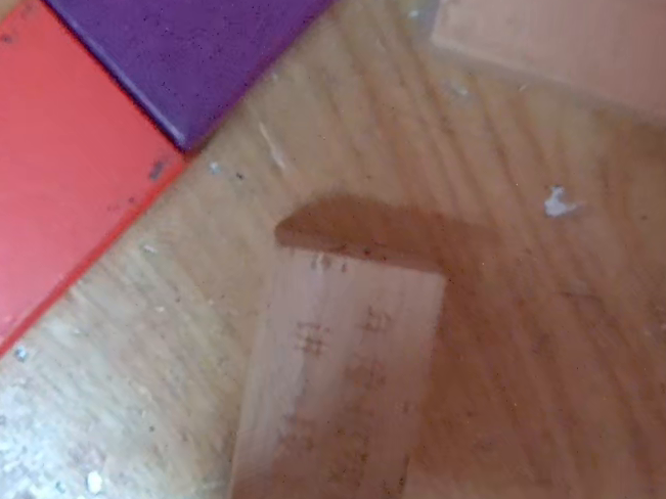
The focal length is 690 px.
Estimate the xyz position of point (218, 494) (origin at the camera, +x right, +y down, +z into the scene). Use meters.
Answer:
(-0.019, 0.037, 0.114)

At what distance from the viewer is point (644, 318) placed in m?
0.11

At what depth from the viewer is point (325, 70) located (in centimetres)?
10.2

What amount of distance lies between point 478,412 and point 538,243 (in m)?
0.03

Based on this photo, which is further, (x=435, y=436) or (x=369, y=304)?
(x=435, y=436)

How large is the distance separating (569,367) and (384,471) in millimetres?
36

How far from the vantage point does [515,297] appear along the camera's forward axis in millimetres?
111

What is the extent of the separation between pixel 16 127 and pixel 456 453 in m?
0.08

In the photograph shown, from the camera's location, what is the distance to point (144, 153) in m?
0.09

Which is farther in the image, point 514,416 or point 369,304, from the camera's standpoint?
point 514,416

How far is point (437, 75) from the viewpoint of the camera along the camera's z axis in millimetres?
103

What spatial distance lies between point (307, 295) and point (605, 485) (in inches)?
2.41

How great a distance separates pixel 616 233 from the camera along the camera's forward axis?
110mm

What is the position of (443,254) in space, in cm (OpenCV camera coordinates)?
(1.7, 0.0, 10.9)

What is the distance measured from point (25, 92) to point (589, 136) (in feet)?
0.27

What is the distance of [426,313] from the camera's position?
9.5 centimetres

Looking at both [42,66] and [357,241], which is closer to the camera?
[42,66]

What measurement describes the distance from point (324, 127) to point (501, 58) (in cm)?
2.7

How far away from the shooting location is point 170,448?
112mm

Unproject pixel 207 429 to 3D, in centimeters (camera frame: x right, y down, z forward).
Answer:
(-2.1, 2.7, 11.2)

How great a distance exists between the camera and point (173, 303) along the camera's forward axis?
0.353 ft
